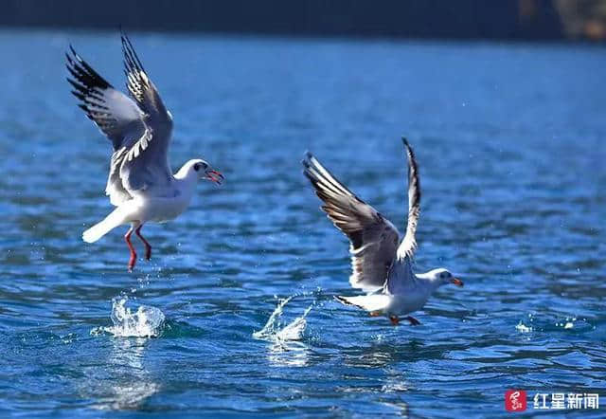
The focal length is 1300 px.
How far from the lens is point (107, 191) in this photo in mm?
14930

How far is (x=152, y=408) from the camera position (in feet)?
39.8

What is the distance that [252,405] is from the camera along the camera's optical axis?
486 inches

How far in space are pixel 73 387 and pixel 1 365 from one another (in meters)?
1.10

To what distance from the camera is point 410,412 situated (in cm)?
1234

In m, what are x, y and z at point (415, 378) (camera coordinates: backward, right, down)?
(-13.55, 1.17, 1.76)

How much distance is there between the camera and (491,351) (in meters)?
14.9

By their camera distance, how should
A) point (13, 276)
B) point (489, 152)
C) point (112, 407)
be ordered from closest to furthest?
point (112, 407)
point (13, 276)
point (489, 152)

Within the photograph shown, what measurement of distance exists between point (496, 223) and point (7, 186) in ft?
32.0

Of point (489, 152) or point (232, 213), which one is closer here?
point (232, 213)

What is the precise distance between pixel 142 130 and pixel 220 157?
1843 cm

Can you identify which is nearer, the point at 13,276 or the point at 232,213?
the point at 13,276

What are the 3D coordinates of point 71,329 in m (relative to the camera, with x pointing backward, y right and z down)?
(-14.98, -2.67, 1.38)

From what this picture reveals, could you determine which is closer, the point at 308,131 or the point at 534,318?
the point at 534,318

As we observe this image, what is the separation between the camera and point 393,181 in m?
29.1

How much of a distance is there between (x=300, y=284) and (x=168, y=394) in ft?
19.7

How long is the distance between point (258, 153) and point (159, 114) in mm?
20454

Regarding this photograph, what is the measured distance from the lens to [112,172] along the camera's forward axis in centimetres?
1463

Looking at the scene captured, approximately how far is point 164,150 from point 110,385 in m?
2.84

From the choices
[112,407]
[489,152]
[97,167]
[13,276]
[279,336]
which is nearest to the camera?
[112,407]

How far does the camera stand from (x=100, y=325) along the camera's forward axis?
50.3 ft

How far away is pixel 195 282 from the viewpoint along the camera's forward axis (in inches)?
719

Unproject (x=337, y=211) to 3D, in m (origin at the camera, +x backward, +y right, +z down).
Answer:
(-13.48, 0.36, 0.02)
